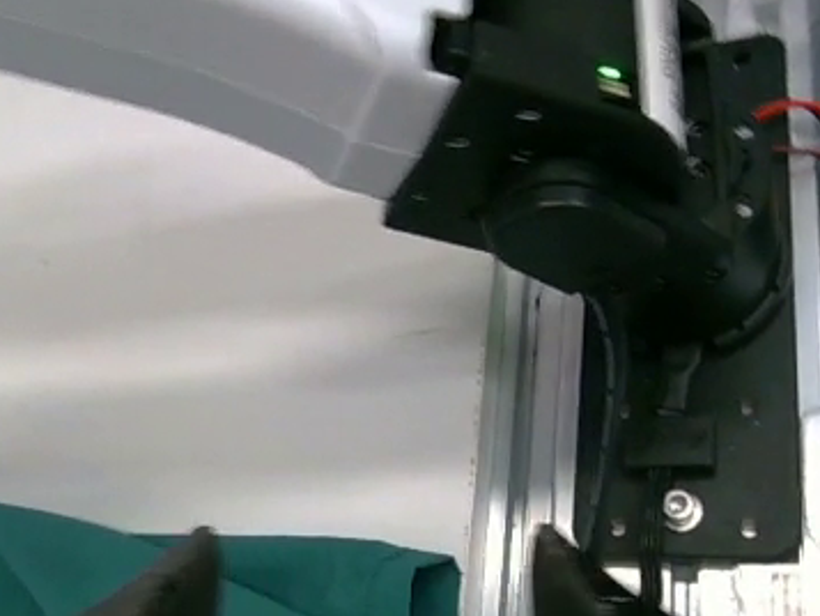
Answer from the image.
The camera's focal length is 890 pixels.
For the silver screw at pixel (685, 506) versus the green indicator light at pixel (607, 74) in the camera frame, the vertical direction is down.
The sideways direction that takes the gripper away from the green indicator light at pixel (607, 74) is left.
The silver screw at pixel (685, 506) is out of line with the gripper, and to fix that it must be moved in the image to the left.
